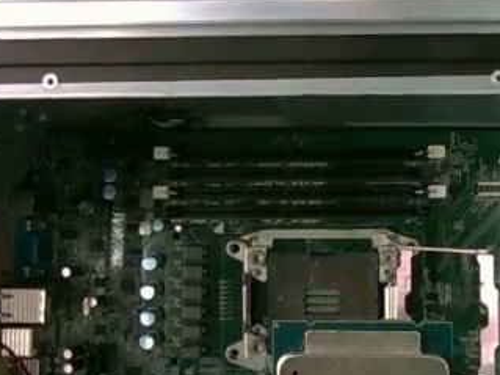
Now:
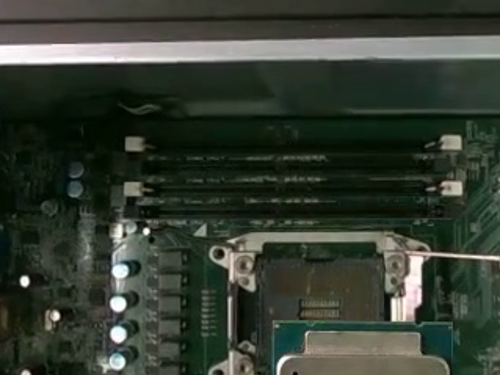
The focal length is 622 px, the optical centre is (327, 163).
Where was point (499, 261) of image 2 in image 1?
[476, 254]
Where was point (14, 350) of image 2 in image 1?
[56, 332]
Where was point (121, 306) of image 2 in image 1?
[149, 294]
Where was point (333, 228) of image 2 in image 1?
[334, 226]
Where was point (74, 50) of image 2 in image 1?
[133, 87]
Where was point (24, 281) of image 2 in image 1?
[65, 272]
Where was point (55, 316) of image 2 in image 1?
[93, 302]
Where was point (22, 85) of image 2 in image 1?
[72, 105]
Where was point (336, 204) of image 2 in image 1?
[336, 205]
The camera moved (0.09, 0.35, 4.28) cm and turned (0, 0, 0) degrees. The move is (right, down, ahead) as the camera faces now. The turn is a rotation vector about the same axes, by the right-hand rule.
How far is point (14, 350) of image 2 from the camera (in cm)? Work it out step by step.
Same point in image 1: (56, 332)
Lens distortion: small
Corrected for the turn = (56, 332) rotated by (0, 0, 0) degrees = (56, 332)
Shift in x = 56 − 14 = 42 px
Pixels from centre = 56 − 327 = -271 px
Depth = (focal length × move right − pixels from centre × move ahead) / shift = (622 × 0.09 − (-271) × 4.28) / 42 = (55.98 − (-1159.88)) / 42 = 1215.86 / 42 = 28.9 cm
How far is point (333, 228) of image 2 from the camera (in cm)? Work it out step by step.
Same point in image 1: (334, 226)
Lens distortion: small
Corrected for the turn = (334, 226) rotated by (0, 0, 0) degrees = (334, 226)
Shift in y = 226 − 228 = -2 px, too small to triangulate
Depth ≈ 29.0 cm
